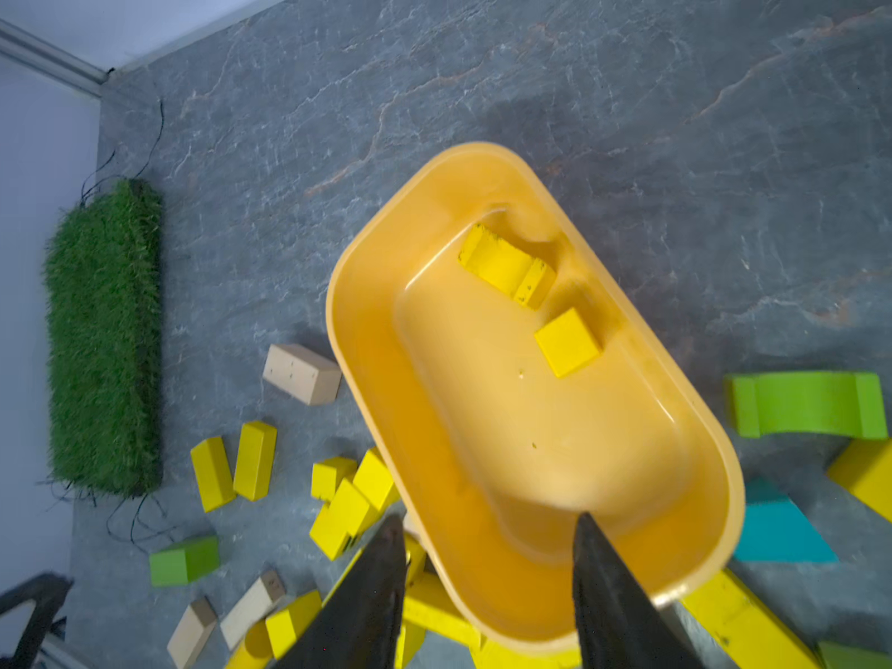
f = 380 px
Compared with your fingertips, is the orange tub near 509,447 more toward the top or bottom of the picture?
The orange tub near 509,447 is closer to the top edge than the fingertips.
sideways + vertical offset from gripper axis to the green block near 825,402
It's 17.1 cm right and 3.0 cm down in the gripper's frame.
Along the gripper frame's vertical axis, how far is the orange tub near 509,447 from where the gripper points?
The up/down move of the end effector in its own frame that lines it up with the orange tub near 509,447 is 10.0 cm down.
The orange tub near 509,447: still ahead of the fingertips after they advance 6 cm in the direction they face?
yes
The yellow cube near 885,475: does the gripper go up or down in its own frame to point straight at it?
Move down.
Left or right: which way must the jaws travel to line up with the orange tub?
Right for the orange tub.
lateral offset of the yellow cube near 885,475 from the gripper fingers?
Roughly 18.0 cm right.
